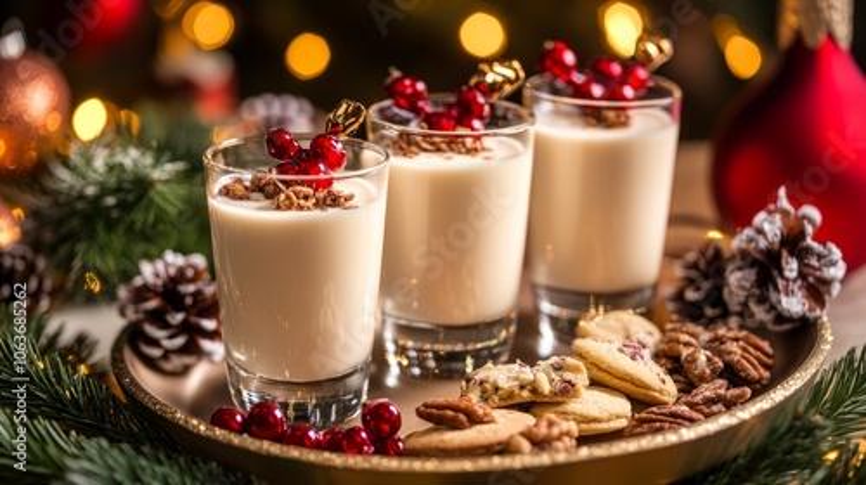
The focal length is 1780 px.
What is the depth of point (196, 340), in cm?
66.6
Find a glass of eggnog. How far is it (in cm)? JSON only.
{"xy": [298, 272], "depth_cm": 59.5}
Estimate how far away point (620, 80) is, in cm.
69.6
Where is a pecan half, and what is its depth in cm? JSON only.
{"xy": [454, 413], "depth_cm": 57.4}
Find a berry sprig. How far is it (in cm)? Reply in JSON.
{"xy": [314, 439], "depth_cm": 57.1}
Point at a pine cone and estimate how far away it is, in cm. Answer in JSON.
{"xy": [781, 269], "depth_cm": 67.2}
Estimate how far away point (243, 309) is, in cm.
60.9
